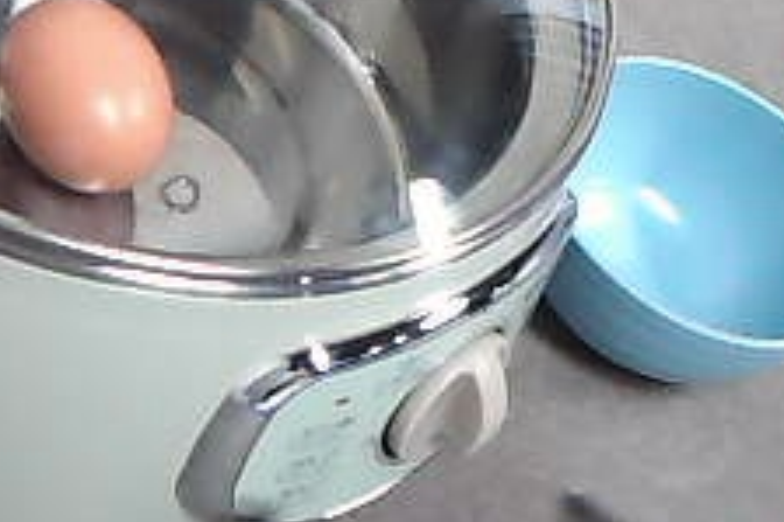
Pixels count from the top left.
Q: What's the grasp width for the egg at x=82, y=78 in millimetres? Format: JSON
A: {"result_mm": 49}
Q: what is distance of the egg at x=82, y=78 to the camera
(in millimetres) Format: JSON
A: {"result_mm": 395}
